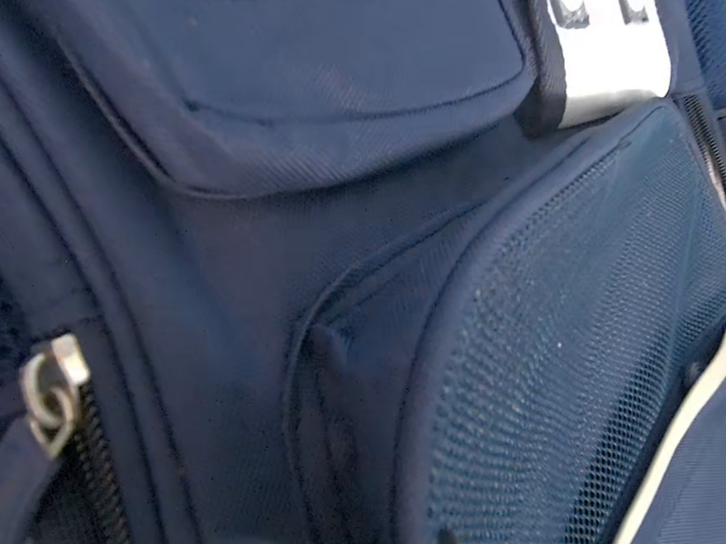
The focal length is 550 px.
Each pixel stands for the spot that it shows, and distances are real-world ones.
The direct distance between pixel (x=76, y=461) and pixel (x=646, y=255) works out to 14 cm.
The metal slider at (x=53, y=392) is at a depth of 10 cm.
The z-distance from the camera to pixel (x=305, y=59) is 11 cm.
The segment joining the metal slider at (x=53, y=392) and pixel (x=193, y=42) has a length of 6 cm.
